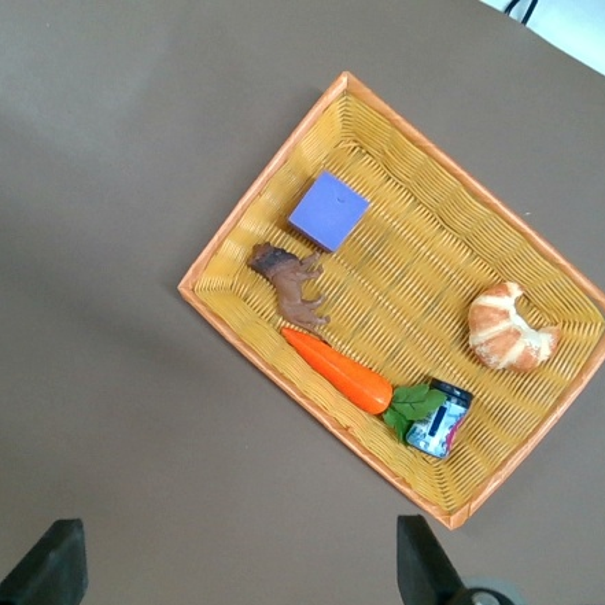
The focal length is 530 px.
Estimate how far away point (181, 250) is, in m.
0.614
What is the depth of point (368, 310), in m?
0.606
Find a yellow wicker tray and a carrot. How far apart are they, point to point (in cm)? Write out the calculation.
Yellow wicker tray: pixel (434, 239), depth ≈ 59.6 cm
Carrot: pixel (361, 384), depth ≈ 57.6 cm
Gap in the image plane ≈ 18.2 cm
Depth gap = 59.6 − 57.6 = 2.0 cm
Straight-line distance = √(gap in the image plane² + depth gap²) = √(18.2² + 2.0²) = 18.3 cm
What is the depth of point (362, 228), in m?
0.599
